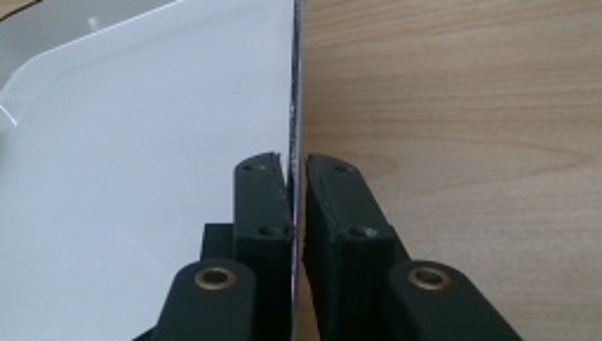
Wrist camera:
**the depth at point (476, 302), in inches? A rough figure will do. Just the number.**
3

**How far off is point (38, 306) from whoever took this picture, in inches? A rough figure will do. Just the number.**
6

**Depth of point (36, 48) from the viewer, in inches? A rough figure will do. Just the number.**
8

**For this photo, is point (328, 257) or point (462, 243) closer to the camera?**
point (328, 257)

